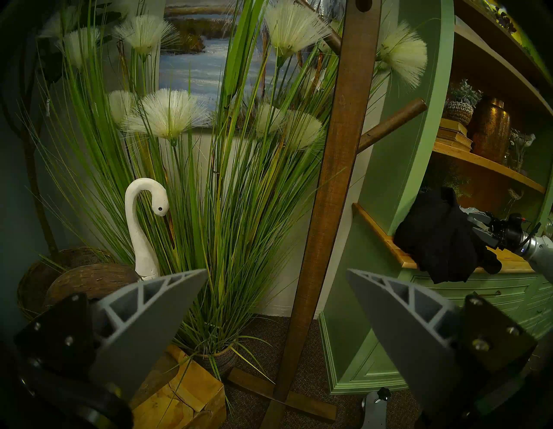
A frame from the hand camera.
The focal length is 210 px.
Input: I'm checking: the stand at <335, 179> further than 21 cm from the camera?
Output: Yes.
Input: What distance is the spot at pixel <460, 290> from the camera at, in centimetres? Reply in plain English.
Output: The camera is separated from the spot at pixel <460, 290> by 60.7 cm.
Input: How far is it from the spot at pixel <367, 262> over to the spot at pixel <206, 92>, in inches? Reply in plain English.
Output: From the spot at pixel <367, 262> to the spot at pixel <206, 92> it is 35.2 in.
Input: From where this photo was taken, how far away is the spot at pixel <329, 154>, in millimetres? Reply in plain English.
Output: Looking through the camera, the spot at pixel <329, 154> is about 371 mm away.
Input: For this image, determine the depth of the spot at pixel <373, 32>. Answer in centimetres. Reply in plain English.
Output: From where the picture was taken, the spot at pixel <373, 32> is about 28.1 cm away.
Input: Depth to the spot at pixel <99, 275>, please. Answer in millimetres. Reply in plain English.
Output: From where the picture was taken, the spot at pixel <99, 275> is about 333 mm away.
